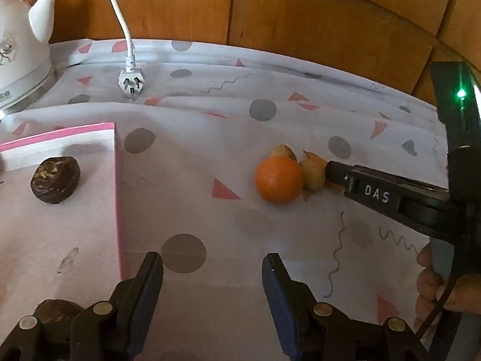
<question>Swinging the camera left or right: which one points it more at the pink-edged tray at (1, 250)?</question>
<answer>left</answer>
<question>If the dark round fruit at (55, 180) and the orange at (277, 174) were accidentally swapped, on which side of the dark round fruit at (55, 180) would the orange at (277, 174) then be, right or left?</question>
<answer>left</answer>
<question>Moving leftward in the image from the orange at (277, 174), is the gripper heading toward or away from the dark round fruit at (55, 180)?</question>
<answer>toward</answer>
<question>Is it true that the part of the pink-edged tray at (1, 250) is anywhere but the right half of the image?</question>
<answer>yes</answer>
